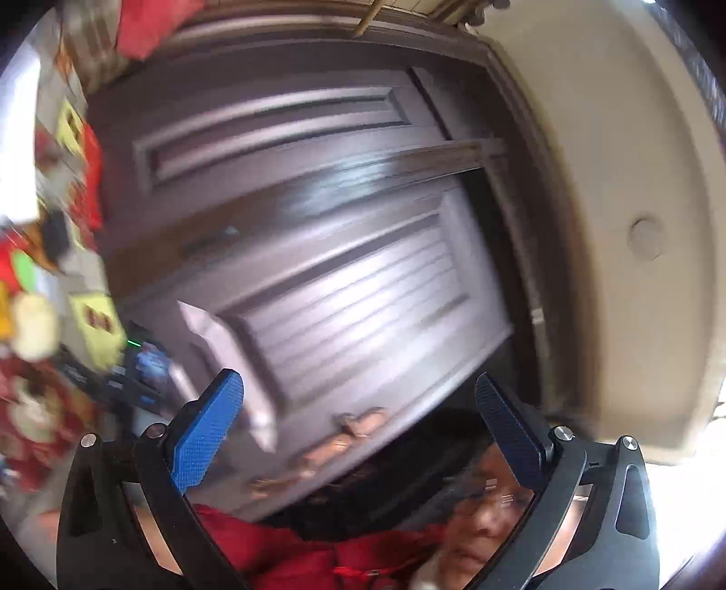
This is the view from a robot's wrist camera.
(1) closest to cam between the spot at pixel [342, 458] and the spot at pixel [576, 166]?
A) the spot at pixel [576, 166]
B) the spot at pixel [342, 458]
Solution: B
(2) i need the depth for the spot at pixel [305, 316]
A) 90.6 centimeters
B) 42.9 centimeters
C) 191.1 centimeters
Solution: A
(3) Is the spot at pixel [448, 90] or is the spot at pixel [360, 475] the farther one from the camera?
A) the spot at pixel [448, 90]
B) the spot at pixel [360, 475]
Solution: B
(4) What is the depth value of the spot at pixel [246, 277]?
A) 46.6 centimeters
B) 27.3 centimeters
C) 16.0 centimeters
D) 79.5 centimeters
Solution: D
